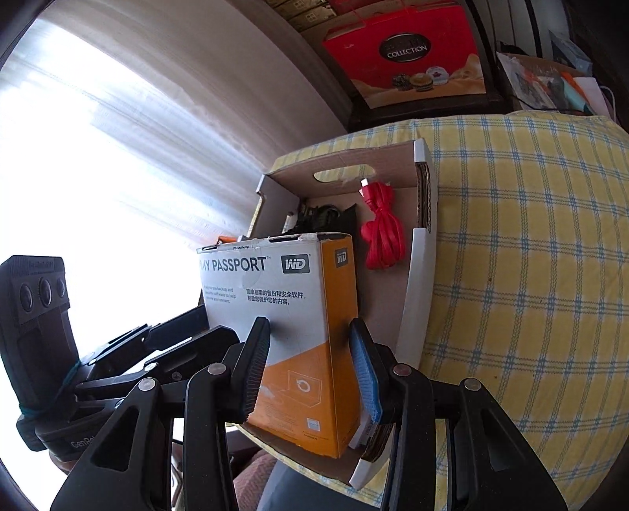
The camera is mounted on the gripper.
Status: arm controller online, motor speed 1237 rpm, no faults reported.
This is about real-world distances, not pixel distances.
Tell me the distance between the spot at column 206, row 97 and the spot at column 268, row 262. Tell me briefly. -> Best guess: 327 millimetres.
Could you estimate how far the spot at column 341, row 291 is from the camera? Tell me briefly. -> 113 millimetres from the camera.
How much is the distance from the cardboard box at pixel column 416, row 307 to the spot at column 130, row 303? Answer in a sentence. -> The distance is about 525 millimetres.
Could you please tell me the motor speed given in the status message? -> 1237 rpm
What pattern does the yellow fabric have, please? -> Plaid, with bluish lines
Camera-to-spot at column 130, row 303 range? Tell me briefly. -> Roughly 406 millimetres from the viewpoint.
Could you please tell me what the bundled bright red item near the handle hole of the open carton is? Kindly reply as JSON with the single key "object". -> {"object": "coiled cord"}
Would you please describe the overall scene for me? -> A black gripper reaches towards an open cardboard carton holding a packaged product and a few other items, resting on a yellow checked cloth. Bright light comes through a pale curtain on the left. A red bag or box printed with food sits in the background, near some assorted items at the top right.
